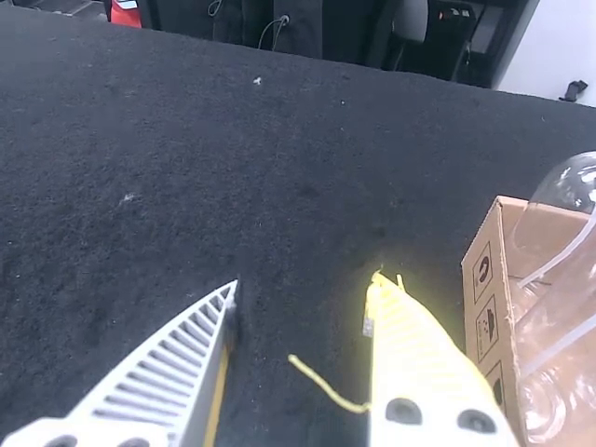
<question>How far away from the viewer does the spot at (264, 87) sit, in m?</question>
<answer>0.432 m.</answer>
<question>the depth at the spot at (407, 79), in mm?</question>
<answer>459 mm.</answer>
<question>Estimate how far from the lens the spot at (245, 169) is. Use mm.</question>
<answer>337 mm.</answer>
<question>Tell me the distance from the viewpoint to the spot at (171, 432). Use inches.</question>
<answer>3.0 in.</answer>
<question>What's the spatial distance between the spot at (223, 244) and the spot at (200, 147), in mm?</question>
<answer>113 mm.</answer>
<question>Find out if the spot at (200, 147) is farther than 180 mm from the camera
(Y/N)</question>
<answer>Y.</answer>
